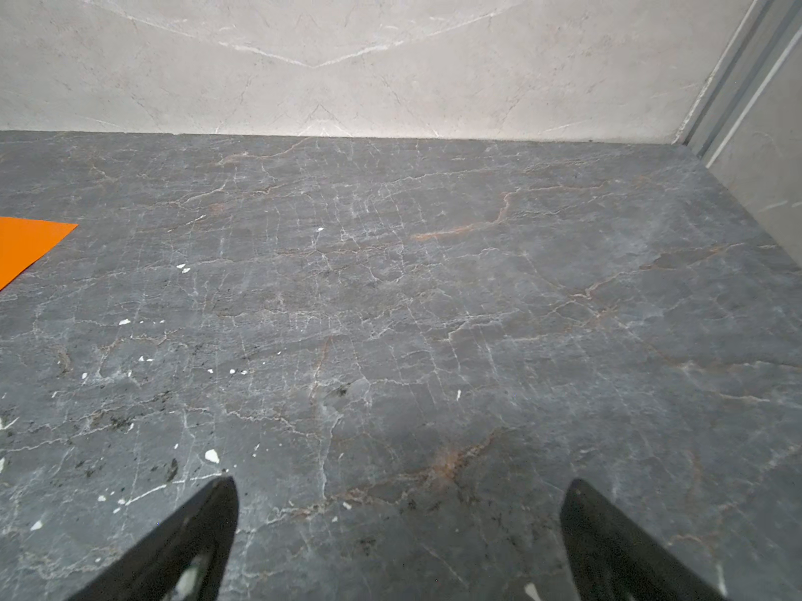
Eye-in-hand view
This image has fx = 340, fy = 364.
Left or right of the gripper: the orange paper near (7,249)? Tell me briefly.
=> Left, judging by the image.
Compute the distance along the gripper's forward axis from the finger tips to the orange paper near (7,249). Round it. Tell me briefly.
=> Looks like 21cm.
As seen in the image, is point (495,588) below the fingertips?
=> Yes.
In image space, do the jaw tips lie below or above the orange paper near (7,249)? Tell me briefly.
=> In the 2D image, the jaw tips are below the orange paper near (7,249).
